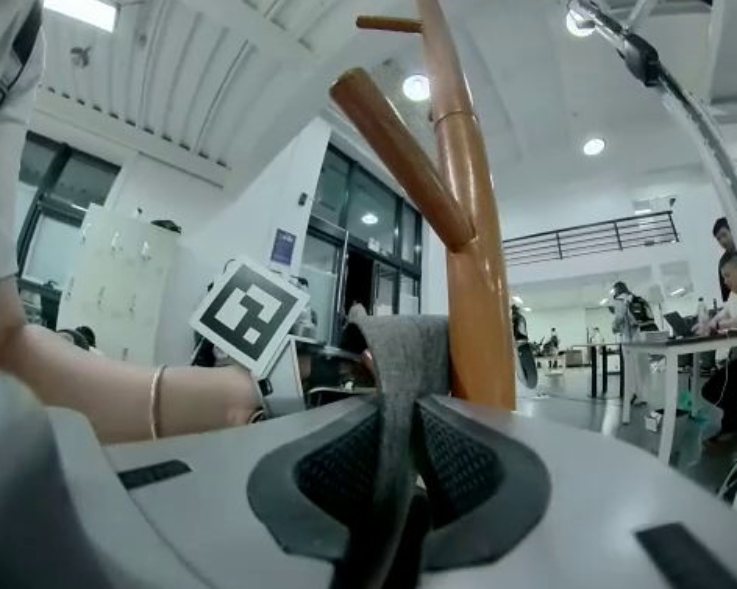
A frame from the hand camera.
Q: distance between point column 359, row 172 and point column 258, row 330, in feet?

16.7 ft

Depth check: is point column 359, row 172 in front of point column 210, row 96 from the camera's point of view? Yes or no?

No

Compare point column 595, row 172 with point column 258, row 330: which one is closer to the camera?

Point column 258, row 330

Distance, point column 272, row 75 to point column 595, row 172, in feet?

21.4 ft

